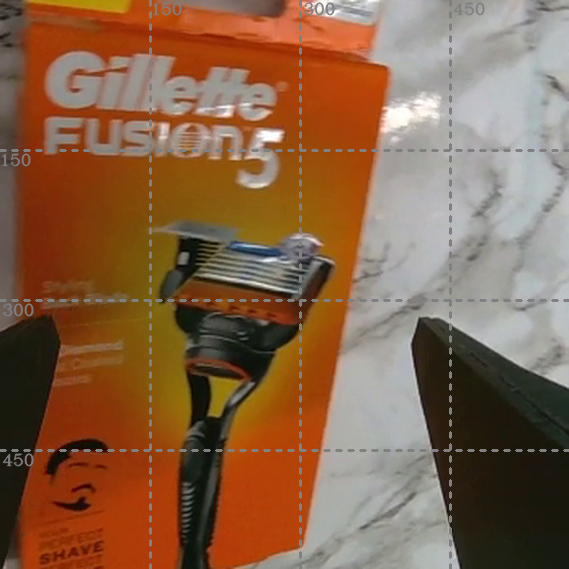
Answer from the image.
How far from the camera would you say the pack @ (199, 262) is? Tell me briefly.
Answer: Looks like 181 mm.
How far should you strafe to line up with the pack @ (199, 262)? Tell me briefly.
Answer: 11 mm left to line up with the pack @ (199, 262).
